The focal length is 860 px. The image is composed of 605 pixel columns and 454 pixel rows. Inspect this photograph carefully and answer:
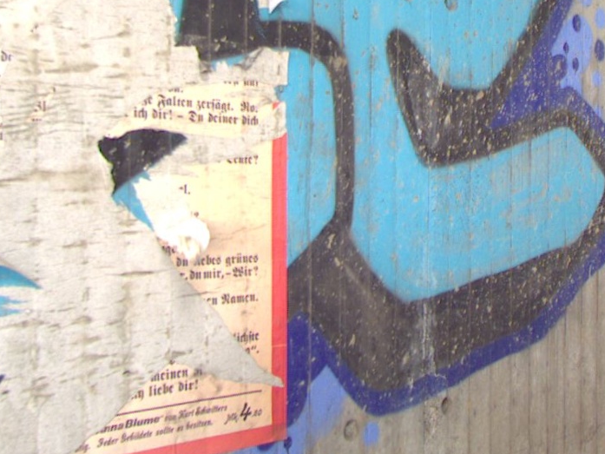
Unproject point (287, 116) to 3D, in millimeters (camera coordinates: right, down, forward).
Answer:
(-26, -207, 1672)

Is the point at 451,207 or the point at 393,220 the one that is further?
the point at 451,207

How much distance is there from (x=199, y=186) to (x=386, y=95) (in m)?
0.59

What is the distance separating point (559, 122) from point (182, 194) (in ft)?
4.57

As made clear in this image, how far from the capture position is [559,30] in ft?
8.12

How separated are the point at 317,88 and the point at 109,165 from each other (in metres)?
0.63

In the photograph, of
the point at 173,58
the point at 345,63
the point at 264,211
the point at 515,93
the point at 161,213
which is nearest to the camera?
the point at 173,58

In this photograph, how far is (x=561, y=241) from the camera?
98.4 inches

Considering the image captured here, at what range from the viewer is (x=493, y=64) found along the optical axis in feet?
7.53

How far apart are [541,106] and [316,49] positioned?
960 mm

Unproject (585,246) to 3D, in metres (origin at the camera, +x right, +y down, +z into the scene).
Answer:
(0.84, 0.05, 2.53)

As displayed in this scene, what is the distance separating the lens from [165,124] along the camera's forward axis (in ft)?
5.51

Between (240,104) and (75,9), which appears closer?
(75,9)

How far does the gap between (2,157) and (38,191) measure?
71mm

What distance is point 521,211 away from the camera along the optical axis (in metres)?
2.39

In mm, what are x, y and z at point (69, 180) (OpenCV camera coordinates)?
(-426, -84, 1601)

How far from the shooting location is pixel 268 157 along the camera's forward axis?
1623mm

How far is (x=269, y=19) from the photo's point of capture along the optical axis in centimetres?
169

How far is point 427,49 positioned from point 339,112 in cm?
37

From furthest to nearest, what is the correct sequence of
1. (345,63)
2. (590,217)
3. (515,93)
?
(590,217), (515,93), (345,63)

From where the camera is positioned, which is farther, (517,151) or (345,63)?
(517,151)

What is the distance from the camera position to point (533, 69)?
2.40 metres

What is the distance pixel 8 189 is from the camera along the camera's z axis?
1.31 metres
